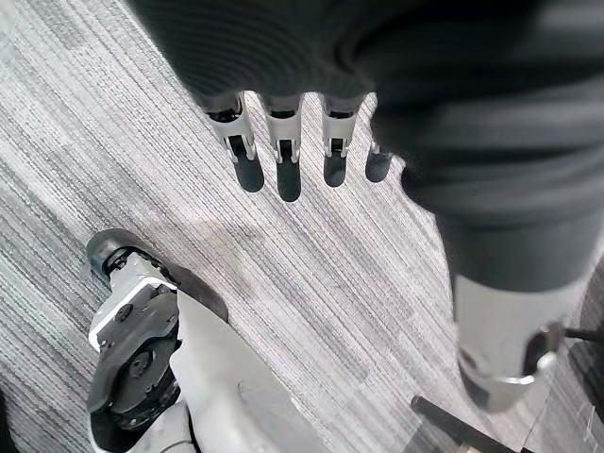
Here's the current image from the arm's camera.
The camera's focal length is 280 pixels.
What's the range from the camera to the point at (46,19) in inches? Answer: about 14.5 inches
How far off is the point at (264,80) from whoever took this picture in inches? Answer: about 3.0 inches
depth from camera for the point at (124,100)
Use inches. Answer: about 15.6 inches
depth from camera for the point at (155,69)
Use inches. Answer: about 16.1 inches
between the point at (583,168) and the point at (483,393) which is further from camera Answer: the point at (483,393)
